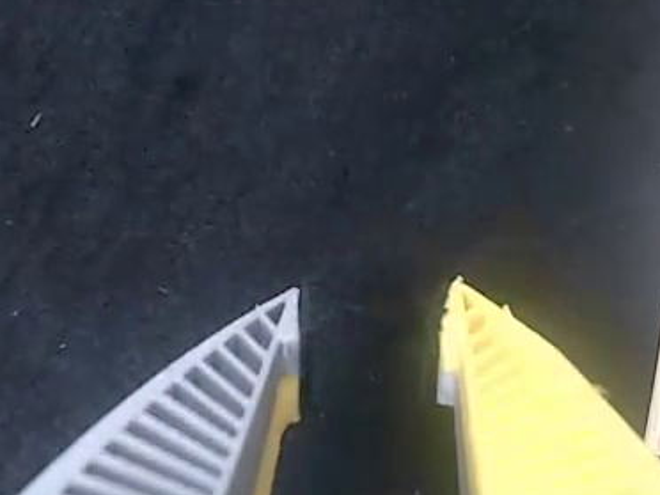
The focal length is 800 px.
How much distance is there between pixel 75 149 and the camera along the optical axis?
15.6 cm

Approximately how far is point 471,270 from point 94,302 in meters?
0.070

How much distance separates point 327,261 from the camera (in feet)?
0.498

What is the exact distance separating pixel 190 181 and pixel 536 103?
6.8cm

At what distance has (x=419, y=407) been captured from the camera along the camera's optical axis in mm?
149

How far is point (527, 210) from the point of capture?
5.94 inches

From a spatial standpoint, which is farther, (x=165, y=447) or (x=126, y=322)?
(x=126, y=322)

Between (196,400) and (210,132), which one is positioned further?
(210,132)

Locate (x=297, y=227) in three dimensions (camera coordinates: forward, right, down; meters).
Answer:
(0.153, -0.006, -0.004)

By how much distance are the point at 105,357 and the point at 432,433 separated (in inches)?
2.40

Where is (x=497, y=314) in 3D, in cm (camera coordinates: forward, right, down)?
(12.5, 2.6, 1.0)

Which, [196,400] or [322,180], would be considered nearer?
[196,400]

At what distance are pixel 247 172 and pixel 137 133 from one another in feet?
0.073

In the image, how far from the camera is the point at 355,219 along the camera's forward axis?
0.152 meters

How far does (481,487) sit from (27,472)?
0.307 feet

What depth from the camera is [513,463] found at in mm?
94

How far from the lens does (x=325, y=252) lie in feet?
0.499

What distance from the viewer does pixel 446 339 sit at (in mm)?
123

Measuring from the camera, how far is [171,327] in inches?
6.00

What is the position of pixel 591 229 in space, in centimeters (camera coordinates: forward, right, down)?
(15.0, 5.0, -0.3)
